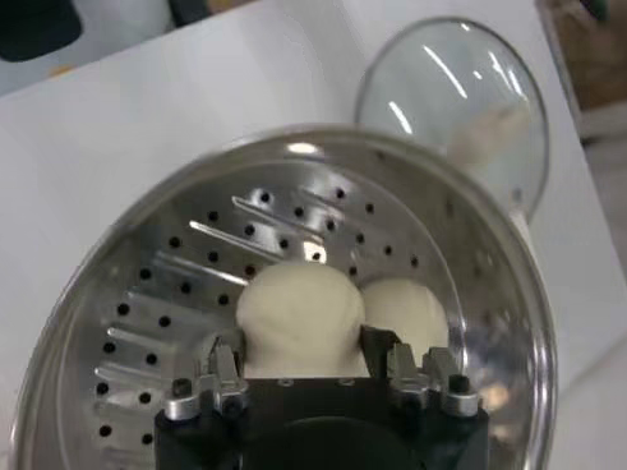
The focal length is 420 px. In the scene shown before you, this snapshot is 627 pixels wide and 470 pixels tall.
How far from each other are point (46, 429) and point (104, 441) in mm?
41

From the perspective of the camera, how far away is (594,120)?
125.2 centimetres

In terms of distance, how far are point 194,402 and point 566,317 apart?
23.56 inches

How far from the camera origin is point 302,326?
0.23 m

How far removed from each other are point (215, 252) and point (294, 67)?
0.27 metres

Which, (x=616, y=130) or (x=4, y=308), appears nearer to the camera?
(x=4, y=308)

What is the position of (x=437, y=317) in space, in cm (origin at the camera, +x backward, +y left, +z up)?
(-27.9, -8.0, -5.4)

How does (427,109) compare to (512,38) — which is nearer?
(427,109)

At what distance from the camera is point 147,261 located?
0.782 ft

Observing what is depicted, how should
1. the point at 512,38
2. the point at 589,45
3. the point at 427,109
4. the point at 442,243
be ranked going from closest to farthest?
the point at 442,243
the point at 427,109
the point at 512,38
the point at 589,45

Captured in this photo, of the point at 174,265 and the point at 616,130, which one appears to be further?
the point at 616,130

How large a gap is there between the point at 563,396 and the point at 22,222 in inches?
26.74

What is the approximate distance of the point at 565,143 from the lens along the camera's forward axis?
591 millimetres

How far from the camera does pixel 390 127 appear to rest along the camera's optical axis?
481 mm

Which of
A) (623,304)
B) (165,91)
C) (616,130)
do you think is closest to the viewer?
(165,91)

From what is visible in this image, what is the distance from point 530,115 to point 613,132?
2.859ft

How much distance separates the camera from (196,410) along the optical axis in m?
0.14

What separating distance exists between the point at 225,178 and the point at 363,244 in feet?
0.35

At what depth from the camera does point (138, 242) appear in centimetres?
23.4

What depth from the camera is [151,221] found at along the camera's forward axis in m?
0.24

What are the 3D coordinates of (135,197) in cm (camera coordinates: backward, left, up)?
(-37.6, 16.3, 3.5)

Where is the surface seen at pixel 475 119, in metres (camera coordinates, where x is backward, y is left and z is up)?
(-0.517, -0.193, 0.138)

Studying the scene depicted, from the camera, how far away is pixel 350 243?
0.29 metres
